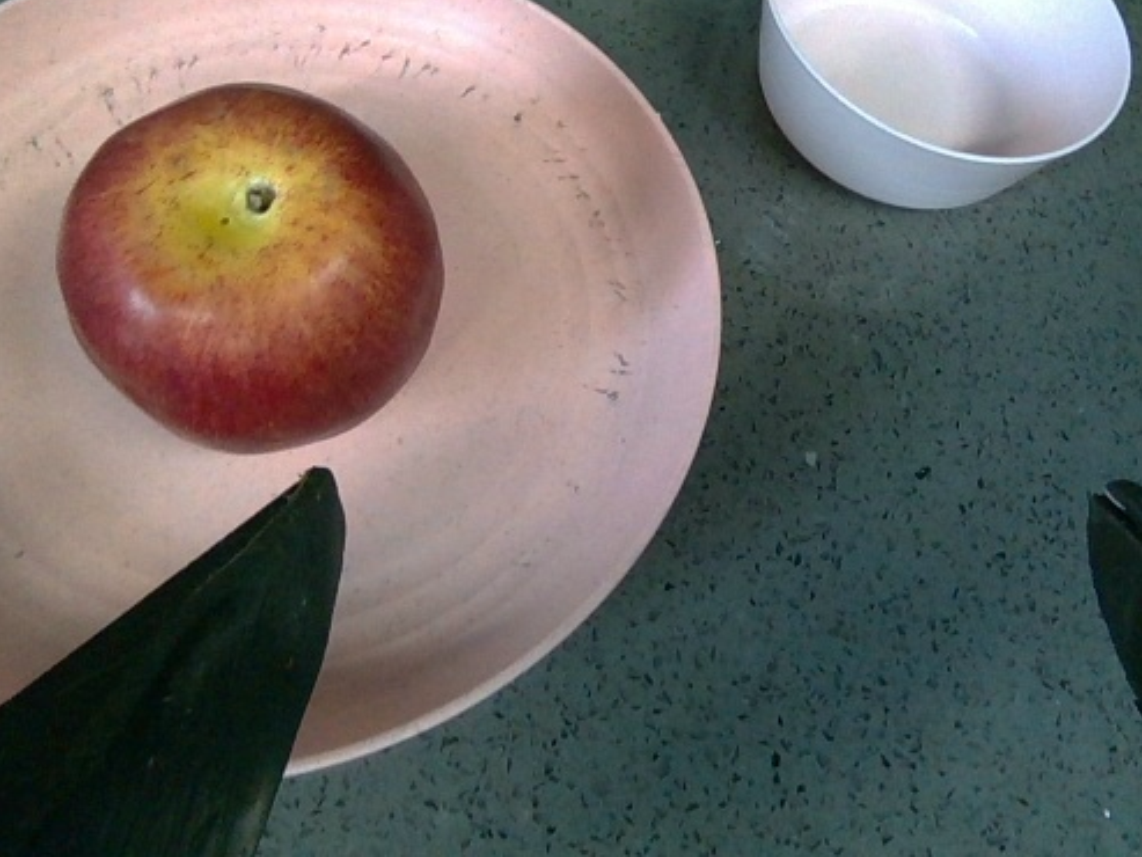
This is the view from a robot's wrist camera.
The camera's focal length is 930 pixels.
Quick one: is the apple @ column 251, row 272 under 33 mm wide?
nope
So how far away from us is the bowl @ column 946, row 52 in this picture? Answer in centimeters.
Measured from the camera, the bowl @ column 946, row 52 is 33.3 cm away.
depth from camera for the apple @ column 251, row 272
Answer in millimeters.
Relative to the camera, the apple @ column 251, row 272 sits at a depth of 173 mm.
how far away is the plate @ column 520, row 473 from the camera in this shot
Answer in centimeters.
Looking through the camera, the plate @ column 520, row 473 is about 23.5 cm away.
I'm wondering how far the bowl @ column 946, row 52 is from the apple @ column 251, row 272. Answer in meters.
As the crow flies, the apple @ column 251, row 272 to the bowl @ column 946, row 52 is 0.261 m.
